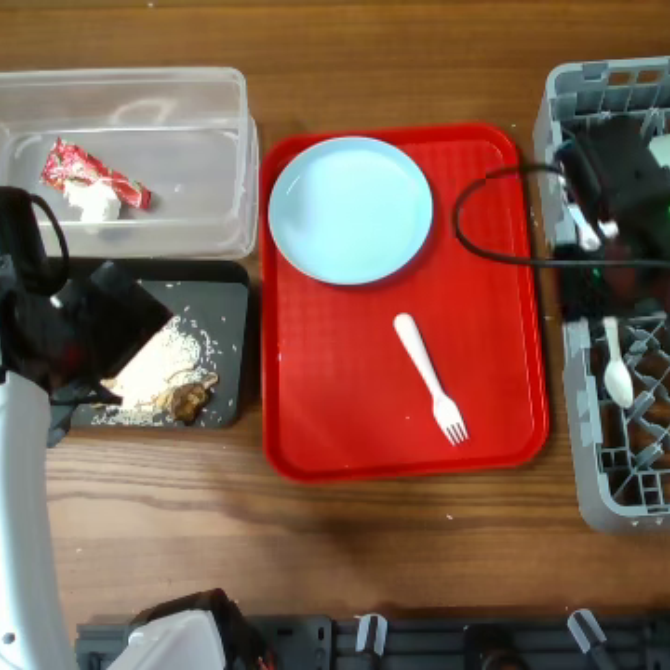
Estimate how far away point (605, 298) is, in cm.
66.3
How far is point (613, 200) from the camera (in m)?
0.567
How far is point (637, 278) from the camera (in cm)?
51.9
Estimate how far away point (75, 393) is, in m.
0.630
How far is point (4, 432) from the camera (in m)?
0.435
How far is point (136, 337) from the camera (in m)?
0.638
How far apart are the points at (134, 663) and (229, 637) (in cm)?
13.5
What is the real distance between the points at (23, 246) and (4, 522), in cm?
19.9
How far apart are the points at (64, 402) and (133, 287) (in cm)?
10.1
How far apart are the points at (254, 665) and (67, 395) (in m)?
0.284
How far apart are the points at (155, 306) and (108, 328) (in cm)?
4.0
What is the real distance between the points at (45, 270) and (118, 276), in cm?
11.5
